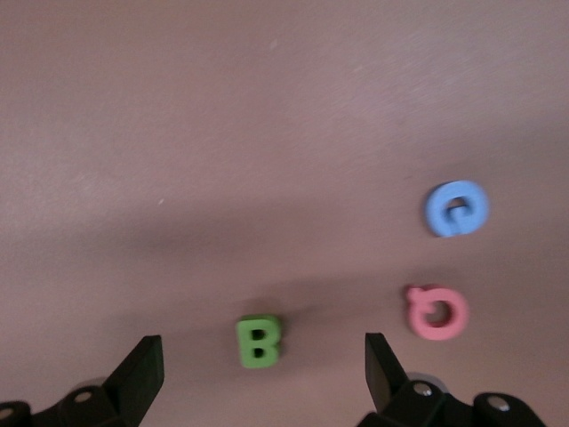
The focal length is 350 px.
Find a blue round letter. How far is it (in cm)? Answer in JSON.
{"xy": [456, 208], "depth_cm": 19.1}
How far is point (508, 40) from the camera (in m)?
0.185
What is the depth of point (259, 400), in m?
0.217
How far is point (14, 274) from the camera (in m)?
0.210
